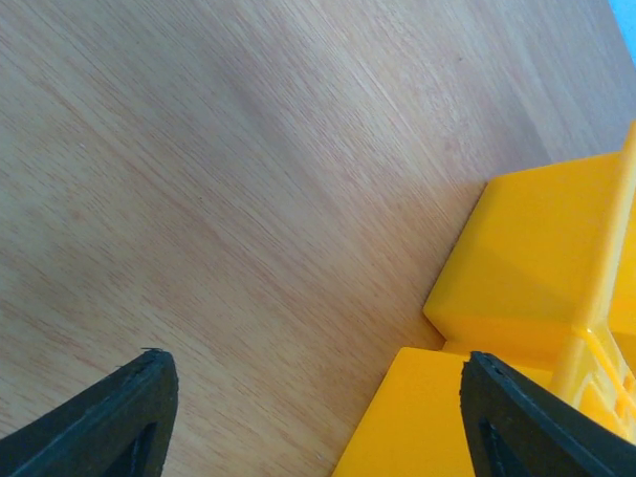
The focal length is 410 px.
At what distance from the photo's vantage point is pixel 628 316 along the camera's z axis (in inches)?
9.96

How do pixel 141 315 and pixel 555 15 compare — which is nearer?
pixel 141 315

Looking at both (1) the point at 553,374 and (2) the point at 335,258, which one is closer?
(1) the point at 553,374

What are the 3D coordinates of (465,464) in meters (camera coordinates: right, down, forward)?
(0.046, 0.070, 0.128)

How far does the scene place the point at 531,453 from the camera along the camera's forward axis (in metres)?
0.07

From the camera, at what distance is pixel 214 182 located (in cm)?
14.2

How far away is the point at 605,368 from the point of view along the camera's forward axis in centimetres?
13.3

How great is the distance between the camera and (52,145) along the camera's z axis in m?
0.11

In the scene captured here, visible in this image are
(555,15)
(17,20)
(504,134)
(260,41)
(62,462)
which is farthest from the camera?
(555,15)

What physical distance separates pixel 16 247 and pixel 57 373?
3.6cm

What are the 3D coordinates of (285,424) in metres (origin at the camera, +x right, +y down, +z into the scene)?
(-0.012, 0.068, 0.151)

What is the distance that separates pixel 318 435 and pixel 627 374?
0.11 m

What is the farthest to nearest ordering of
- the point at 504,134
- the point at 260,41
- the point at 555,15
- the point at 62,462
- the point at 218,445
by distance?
the point at 555,15
the point at 504,134
the point at 260,41
the point at 218,445
the point at 62,462

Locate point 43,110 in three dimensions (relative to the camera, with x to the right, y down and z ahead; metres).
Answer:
(-0.077, -0.036, 0.113)

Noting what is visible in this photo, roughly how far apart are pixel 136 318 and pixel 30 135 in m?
0.06

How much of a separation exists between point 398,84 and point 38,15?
0.15 meters

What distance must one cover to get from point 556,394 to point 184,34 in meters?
0.17

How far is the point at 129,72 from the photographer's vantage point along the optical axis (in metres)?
0.13

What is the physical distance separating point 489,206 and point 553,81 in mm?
163

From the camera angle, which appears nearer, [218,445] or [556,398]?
[556,398]

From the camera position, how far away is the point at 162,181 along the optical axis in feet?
0.43

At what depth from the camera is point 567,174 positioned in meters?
0.19

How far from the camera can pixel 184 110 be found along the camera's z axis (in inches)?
5.42
